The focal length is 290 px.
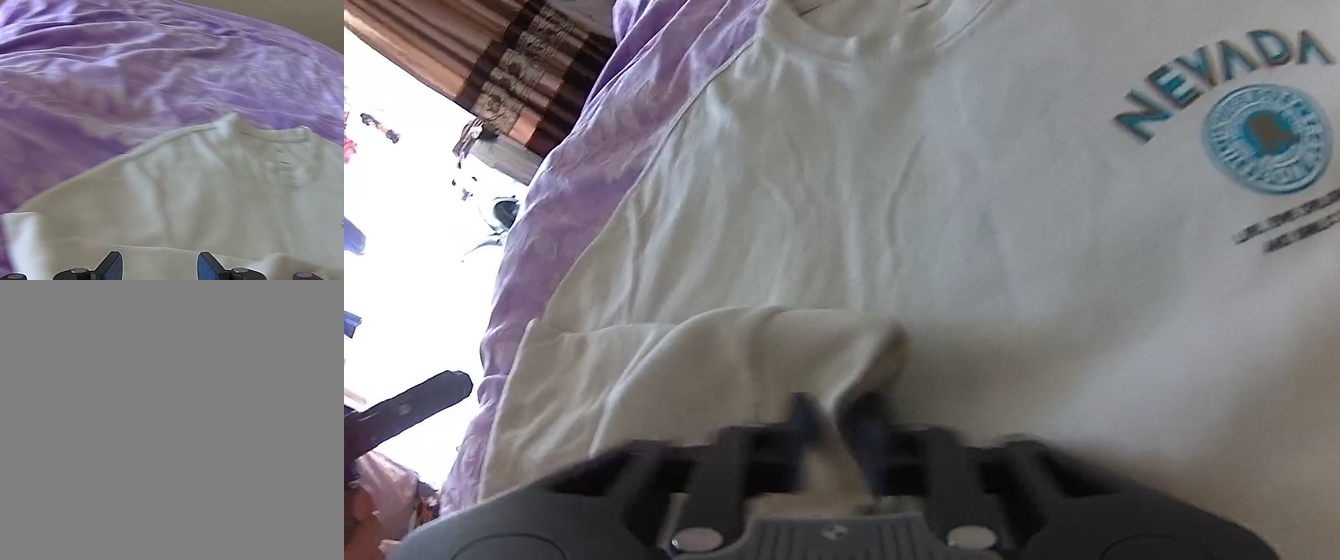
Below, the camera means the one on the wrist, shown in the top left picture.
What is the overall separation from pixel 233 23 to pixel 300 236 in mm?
857

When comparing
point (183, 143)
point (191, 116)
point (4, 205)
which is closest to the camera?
point (4, 205)

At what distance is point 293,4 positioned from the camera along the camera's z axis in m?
1.73

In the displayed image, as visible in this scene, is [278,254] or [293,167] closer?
[278,254]

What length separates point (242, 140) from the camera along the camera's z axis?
42.3cm

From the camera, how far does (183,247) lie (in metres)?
0.27

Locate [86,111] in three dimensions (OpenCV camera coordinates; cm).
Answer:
(-11.0, -3.9, 37.1)

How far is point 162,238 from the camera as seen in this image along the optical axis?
10.78 inches

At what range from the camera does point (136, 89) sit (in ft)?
1.43

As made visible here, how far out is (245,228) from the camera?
1.003 feet

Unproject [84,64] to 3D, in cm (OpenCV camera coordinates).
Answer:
(-13.3, -12.1, 43.1)

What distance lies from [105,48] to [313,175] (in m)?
0.43

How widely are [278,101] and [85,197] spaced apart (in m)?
0.44

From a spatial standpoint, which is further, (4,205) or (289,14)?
(289,14)

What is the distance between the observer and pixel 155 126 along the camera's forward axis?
1.295 ft

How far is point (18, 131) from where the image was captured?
0.964 ft

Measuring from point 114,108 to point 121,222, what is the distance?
0.560 feet

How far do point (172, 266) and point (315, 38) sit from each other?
7.017 ft

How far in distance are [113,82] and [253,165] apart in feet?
0.76

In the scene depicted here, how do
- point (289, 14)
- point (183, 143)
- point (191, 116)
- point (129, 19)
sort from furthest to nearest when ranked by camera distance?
1. point (289, 14)
2. point (129, 19)
3. point (191, 116)
4. point (183, 143)

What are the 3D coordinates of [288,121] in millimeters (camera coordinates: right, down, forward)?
(218, -40, 517)

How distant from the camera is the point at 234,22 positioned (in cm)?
98.7

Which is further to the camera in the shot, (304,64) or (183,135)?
(304,64)
